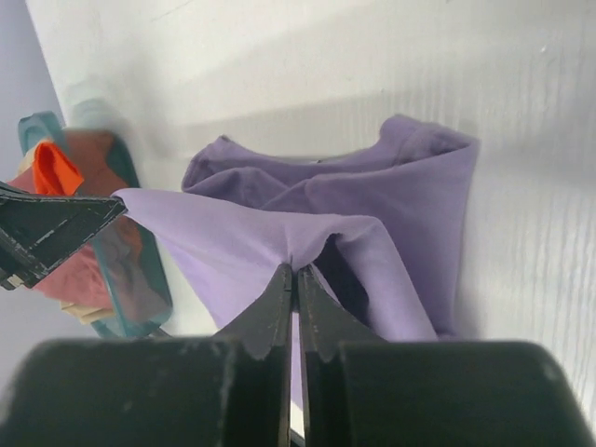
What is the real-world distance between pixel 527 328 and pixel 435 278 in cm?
5.9

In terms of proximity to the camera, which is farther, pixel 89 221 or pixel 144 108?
pixel 144 108

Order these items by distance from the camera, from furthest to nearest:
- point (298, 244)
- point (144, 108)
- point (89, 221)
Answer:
point (144, 108), point (89, 221), point (298, 244)

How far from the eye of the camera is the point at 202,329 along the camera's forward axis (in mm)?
513

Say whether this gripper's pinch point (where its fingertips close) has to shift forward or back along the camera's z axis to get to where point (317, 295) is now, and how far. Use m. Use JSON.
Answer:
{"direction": "back", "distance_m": 0.043}

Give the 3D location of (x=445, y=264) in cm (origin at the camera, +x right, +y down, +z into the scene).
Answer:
(8.6, 2.1, 21.1)

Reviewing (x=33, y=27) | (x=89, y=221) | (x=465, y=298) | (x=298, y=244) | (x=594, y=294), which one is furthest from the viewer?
(x=33, y=27)

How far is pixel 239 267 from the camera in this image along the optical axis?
17.6 cm

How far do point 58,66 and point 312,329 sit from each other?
2.297 ft

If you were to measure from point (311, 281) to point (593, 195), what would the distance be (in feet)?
0.489

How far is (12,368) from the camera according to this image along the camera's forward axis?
28.58 inches

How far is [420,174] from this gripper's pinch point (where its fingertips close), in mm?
100

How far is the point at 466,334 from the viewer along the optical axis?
23.6 cm

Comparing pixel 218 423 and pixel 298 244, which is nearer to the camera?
pixel 218 423

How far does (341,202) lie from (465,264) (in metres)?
0.085

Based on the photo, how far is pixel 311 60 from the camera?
25.2 cm

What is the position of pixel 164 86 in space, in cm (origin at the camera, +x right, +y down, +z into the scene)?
(-14.3, -15.1, 38.3)

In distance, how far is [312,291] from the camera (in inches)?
4.32

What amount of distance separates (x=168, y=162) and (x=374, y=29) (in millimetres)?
295

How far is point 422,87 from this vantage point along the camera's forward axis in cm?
20.8

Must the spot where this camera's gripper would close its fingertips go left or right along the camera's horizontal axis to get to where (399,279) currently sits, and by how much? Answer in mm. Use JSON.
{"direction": "right", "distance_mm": 52}

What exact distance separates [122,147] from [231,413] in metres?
0.530

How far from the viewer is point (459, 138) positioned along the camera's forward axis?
0.635 feet

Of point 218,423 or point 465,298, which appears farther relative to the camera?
point 465,298

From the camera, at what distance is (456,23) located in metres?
0.186

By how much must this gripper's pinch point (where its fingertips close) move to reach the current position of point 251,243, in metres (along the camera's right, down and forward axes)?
(-0.020, -0.011, 0.016)

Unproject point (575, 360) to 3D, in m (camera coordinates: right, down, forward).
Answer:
(0.152, 0.073, 0.196)
